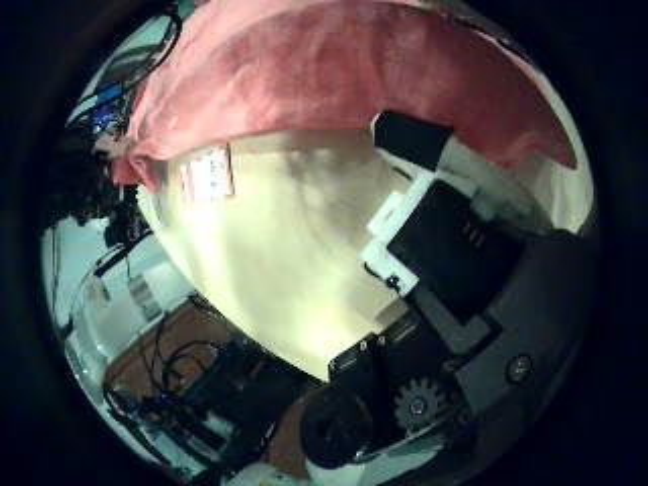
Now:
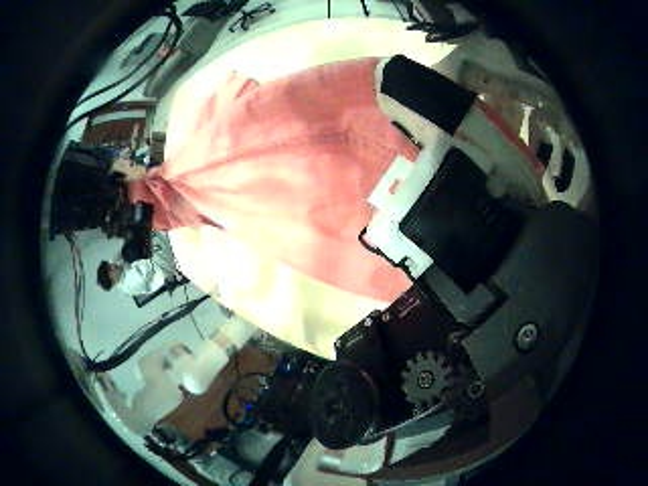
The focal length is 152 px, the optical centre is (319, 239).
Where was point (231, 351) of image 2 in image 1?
[155, 310]
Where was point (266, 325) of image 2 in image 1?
[194, 278]
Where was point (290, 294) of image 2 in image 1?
[212, 209]
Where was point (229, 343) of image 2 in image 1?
[149, 295]
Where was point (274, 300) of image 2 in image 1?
[194, 228]
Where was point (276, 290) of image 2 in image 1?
[195, 202]
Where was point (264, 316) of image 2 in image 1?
[189, 263]
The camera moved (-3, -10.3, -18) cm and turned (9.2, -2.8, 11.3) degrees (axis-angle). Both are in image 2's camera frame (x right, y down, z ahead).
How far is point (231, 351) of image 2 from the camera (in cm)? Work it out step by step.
In image 1: (155, 310)
Lens distortion: too large to triangulate
Depth ≈ 34.1 cm
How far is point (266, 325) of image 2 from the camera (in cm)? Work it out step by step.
In image 1: (194, 278)
Lens distortion: too large to triangulate
Depth ≈ 38.0 cm
